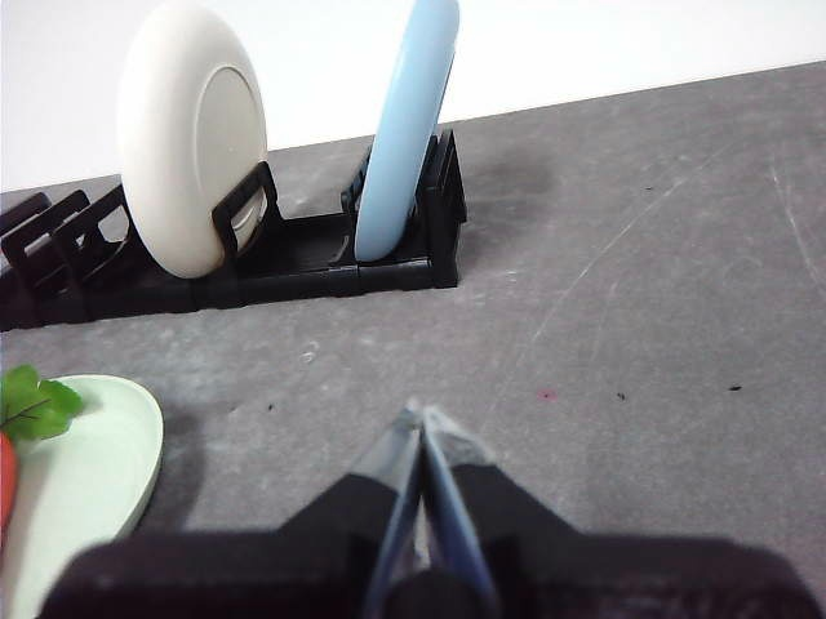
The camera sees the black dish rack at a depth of 46.1 centimetres.
